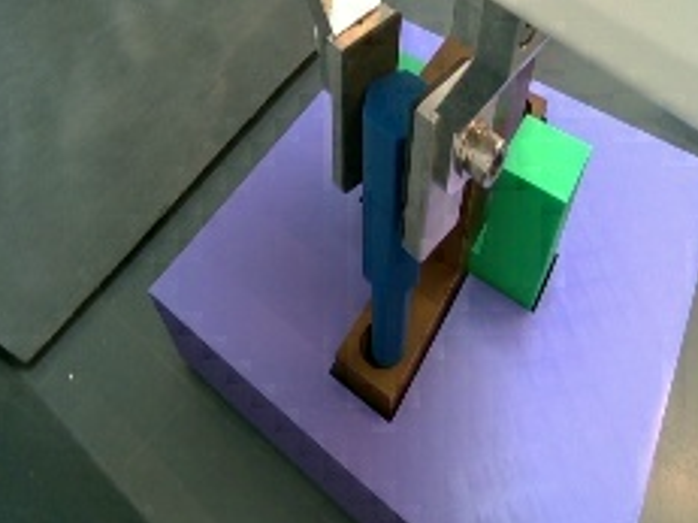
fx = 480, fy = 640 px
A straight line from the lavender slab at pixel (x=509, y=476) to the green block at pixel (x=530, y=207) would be 3.3in long.
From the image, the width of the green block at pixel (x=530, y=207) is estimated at 1.2in.
